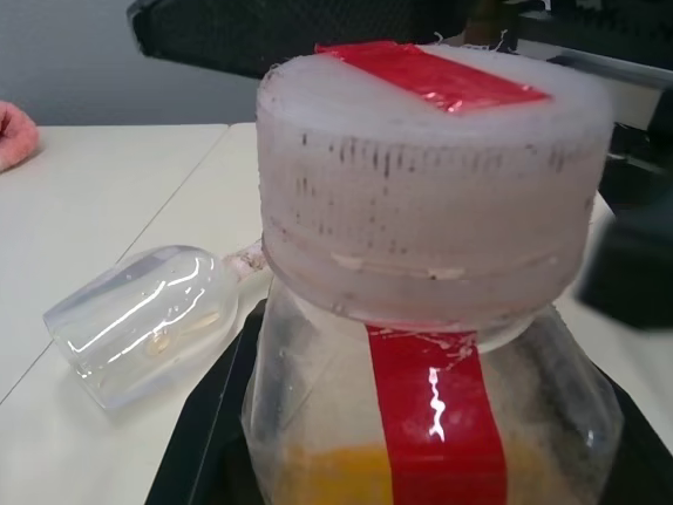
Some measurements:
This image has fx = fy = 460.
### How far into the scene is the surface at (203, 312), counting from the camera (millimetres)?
238 millimetres

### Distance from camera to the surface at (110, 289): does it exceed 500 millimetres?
No

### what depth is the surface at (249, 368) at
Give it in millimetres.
69 millimetres

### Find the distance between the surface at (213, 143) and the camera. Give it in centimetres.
52.7 centimetres

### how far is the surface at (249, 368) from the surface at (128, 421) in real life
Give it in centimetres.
19.7 centimetres

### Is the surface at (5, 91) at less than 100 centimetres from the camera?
Yes

